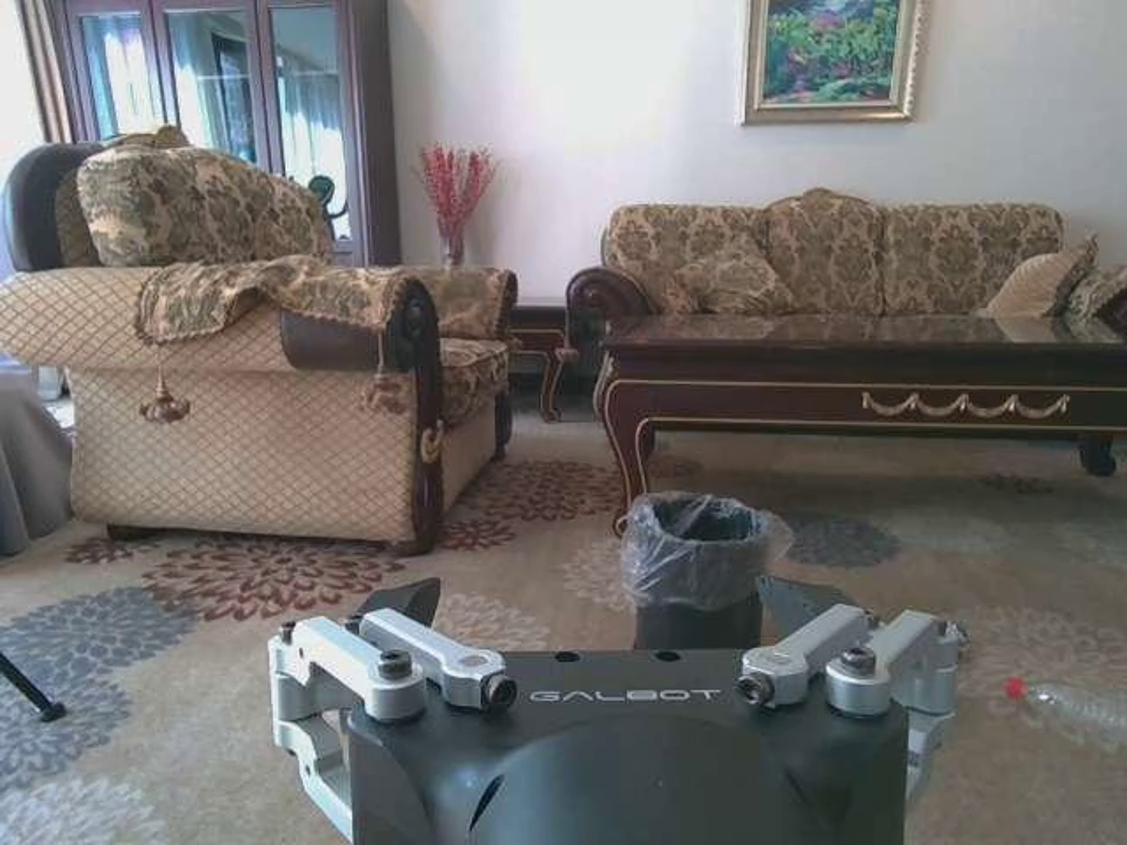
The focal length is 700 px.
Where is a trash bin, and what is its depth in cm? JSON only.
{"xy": [694, 546], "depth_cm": 108.4}
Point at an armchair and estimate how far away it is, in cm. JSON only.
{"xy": [326, 426], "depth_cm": 159.2}
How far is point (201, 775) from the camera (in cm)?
95.0
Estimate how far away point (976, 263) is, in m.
3.107
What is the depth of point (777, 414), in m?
1.668
